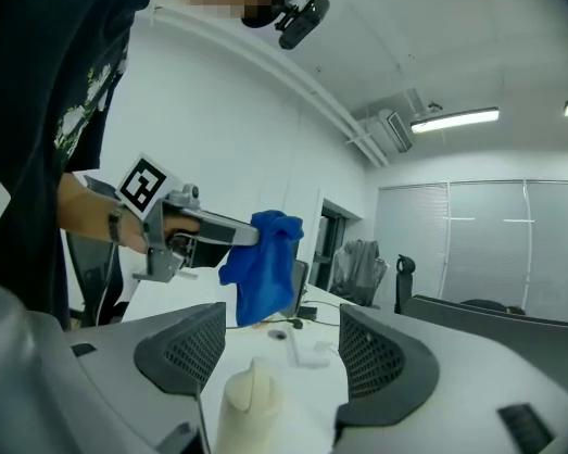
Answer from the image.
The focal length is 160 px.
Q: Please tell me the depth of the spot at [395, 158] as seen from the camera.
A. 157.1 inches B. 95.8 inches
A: B
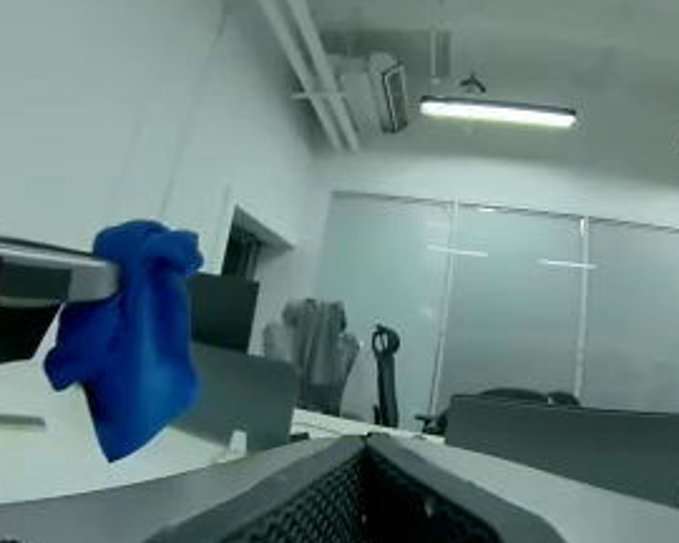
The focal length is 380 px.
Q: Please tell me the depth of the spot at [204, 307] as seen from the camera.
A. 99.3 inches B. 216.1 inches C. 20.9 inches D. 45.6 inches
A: D
